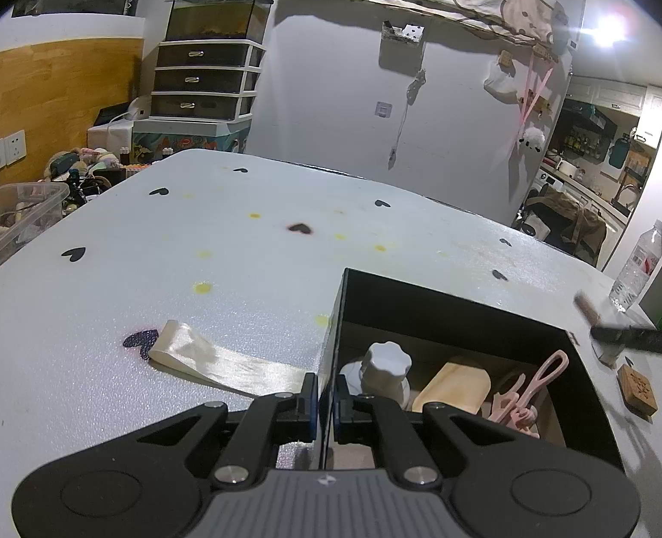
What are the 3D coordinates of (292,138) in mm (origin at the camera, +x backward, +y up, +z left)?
(-1151, 505, 144)

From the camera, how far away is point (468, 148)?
3.562 feet

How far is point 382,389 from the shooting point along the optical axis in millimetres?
185

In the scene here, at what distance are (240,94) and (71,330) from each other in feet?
3.08

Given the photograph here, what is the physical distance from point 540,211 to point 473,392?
1.22m

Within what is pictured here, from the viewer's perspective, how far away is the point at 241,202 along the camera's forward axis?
0.42m

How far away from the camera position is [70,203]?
1.917ft

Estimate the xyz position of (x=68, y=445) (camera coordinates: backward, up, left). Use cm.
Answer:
(-11.6, -9.6, 15.3)

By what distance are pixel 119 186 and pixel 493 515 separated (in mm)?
537

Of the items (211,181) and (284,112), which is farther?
(284,112)

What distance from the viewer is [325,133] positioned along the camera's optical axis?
113.2 centimetres

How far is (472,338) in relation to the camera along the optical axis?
0.23m

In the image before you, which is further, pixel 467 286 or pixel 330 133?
pixel 330 133

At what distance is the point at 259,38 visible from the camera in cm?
88.4

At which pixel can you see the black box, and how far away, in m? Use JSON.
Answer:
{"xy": [455, 305], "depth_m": 0.212}

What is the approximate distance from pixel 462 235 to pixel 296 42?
953 mm

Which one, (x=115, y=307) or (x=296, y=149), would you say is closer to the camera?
(x=115, y=307)

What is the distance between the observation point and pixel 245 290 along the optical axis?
0.27 m

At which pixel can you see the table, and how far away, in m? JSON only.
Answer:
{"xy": [241, 260], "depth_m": 0.309}
